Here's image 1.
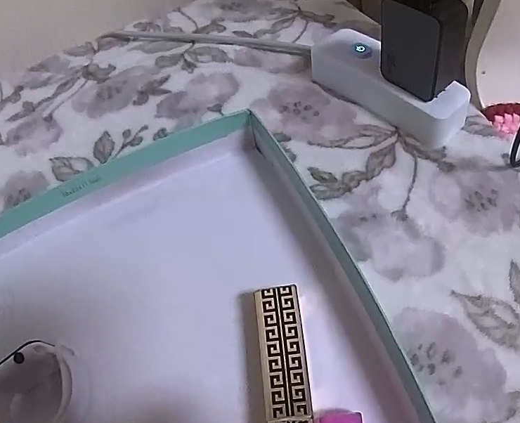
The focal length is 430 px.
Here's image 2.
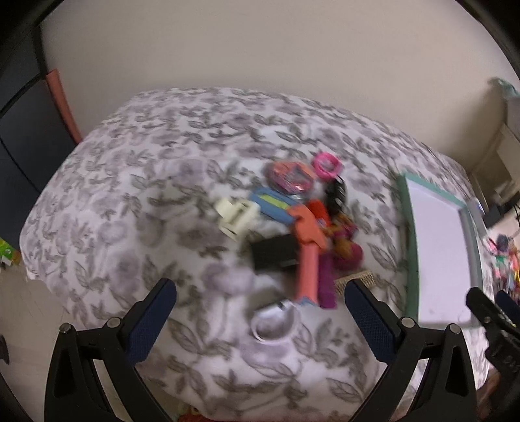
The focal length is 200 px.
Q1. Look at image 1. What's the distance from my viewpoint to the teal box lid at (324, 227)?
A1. 21.8 centimetres.

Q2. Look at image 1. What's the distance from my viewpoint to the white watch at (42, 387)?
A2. 18.7 centimetres.

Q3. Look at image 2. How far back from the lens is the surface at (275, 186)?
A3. 29.8 centimetres.

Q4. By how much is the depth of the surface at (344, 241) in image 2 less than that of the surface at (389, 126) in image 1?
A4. 5.6 centimetres.

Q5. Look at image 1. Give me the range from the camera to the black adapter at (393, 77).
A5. 27.4 centimetres.

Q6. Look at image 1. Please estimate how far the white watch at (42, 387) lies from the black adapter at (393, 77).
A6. 28.3 centimetres.

